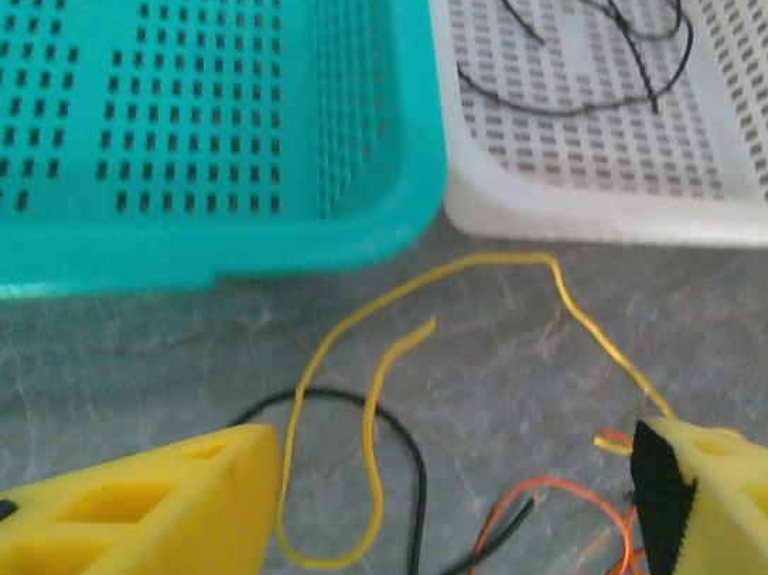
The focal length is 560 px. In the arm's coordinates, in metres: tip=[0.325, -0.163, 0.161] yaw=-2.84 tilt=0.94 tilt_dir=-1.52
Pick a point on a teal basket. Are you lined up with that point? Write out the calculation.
Teal basket: pixel (211, 247)
Spot straight below the gripper: (337, 481)
Offset right in the image ≈ -0.049 m
Offset up in the image ≈ 0.048 m
Image right, in the arm's axes = (cos(yaw), sin(yaw)) = (cos(-2.84), sin(-2.84)) = (-0.955, -0.297)
Image up, in the arm's axes = (-sin(yaw), cos(yaw)) = (0.297, -0.955)
Move = offset right · image right + offset up · image up = -0.049 · (-0.955, -0.297) + 0.048 · (0.297, -0.955) = (0.061, -0.031) m
Goal = tip + move = (0.325, -0.163) + (0.061, -0.031) = (0.386, -0.194) m
Length of the move = √(0.061² + (-0.031)²) = 0.068 m
Lined up (within 0.02 m)? 0.068 ≥ 0.02, so no
